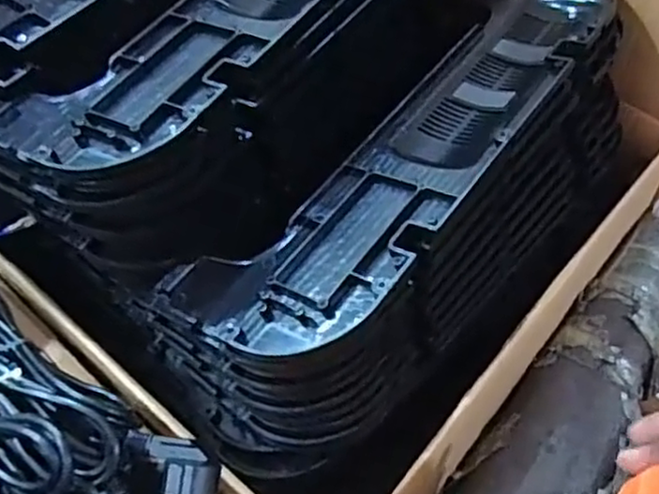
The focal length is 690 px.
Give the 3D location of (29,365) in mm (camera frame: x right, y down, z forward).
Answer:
(-209, 83, 512)

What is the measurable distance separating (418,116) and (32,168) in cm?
30.0

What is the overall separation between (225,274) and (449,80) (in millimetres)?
259

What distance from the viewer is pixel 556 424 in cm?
60.1

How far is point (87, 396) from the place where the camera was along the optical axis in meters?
0.50

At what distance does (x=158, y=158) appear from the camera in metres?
0.49

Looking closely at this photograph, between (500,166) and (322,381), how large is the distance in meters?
0.21

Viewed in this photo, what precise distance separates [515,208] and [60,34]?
392mm

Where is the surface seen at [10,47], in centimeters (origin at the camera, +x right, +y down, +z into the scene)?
(-24.2, -15.3, 55.4)

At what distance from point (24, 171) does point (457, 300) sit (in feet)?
1.12

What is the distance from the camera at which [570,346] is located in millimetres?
646

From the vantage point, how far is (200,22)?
0.57 meters

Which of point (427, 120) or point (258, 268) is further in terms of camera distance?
point (427, 120)

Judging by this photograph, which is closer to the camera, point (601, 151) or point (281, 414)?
point (281, 414)

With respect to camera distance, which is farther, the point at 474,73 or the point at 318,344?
the point at 474,73

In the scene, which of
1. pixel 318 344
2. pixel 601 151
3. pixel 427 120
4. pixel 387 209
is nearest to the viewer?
pixel 318 344

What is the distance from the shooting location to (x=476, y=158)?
1.693 ft

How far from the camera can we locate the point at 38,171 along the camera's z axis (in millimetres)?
512

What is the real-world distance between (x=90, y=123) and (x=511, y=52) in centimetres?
36.1

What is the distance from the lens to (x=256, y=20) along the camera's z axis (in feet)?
1.83

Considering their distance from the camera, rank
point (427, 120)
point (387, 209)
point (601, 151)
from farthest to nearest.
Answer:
point (601, 151), point (427, 120), point (387, 209)

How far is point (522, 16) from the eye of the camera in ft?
2.14

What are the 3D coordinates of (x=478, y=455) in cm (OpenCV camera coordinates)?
(13.4, 18.7, 61.4)
